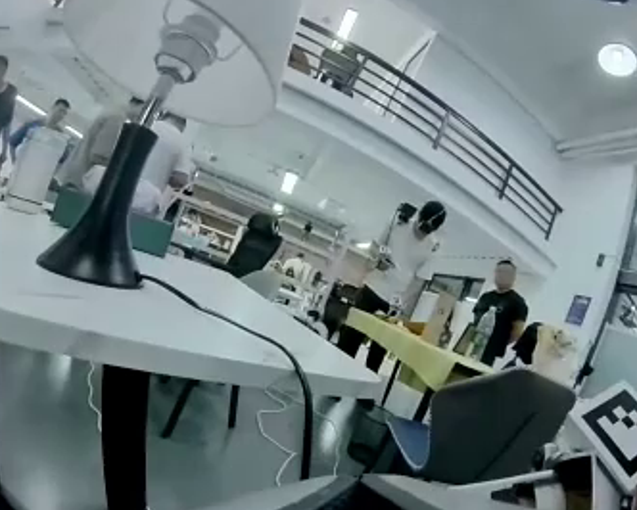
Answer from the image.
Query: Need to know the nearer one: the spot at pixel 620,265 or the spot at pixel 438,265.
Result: The spot at pixel 620,265
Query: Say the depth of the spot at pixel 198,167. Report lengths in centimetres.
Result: 321 centimetres
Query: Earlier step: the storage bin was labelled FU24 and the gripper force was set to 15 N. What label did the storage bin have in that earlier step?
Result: The storage bin was labelled FU24.
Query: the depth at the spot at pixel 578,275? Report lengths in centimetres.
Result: 332 centimetres
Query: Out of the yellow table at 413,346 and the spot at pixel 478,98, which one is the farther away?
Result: The spot at pixel 478,98
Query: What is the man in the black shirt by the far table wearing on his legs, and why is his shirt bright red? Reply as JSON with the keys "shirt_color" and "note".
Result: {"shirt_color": "black", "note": "His shirt is black, not bright red, and his legs are mostly hidden behind the table."}
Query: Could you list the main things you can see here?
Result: Lamp, tables, chairs, people, railing, ceiling lights, black-and-white marker
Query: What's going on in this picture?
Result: It is a tilted view of a bright, busy indoor workspace with furniture in the foreground, several people around the room and a railed upper level above.
